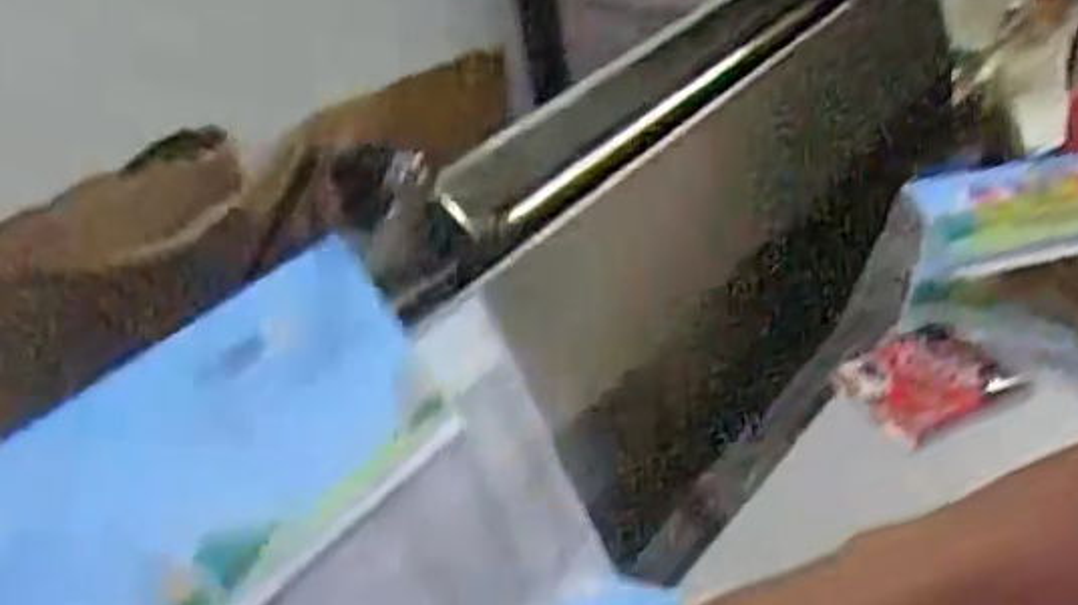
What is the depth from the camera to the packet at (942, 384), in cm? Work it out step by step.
Opposite edges: (833, 375), (1029, 385)
True span across the view ≈ 12.6 cm
Span in pixels = √((1029 − 833)² + (385 − 375)²) = 196 px
Focal length ≈ 1170 px
Depth = focal length × true span / span in pixels = 1170 × 12.6 / 196 = 75.2 cm
